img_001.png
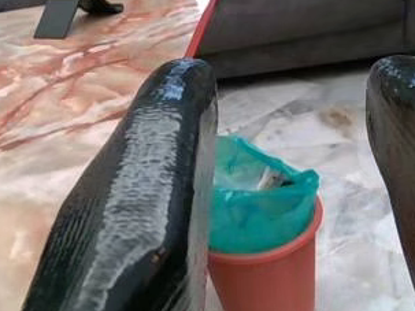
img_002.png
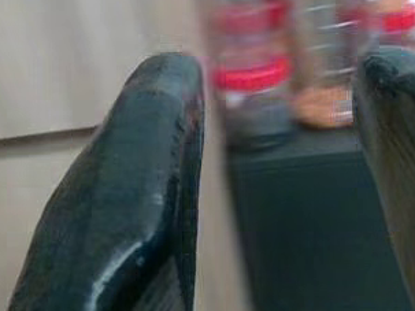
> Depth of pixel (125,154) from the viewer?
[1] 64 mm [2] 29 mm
[1] 64 mm
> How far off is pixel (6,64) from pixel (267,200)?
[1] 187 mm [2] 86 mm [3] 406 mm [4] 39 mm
[3] 406 mm
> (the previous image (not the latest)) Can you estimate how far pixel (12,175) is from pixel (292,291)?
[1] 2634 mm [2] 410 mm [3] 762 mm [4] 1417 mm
[3] 762 mm
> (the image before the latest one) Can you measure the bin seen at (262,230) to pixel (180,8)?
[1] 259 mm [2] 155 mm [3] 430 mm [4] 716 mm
[3] 430 mm
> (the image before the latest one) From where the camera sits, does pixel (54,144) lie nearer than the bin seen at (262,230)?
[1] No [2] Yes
[2] Yes
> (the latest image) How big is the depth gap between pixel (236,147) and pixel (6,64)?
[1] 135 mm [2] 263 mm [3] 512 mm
[2] 263 mm
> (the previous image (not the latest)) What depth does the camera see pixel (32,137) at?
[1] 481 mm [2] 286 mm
[1] 481 mm
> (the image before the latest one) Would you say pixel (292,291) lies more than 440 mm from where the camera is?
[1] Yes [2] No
[1] Yes
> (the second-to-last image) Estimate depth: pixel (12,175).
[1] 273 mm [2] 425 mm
[2] 425 mm
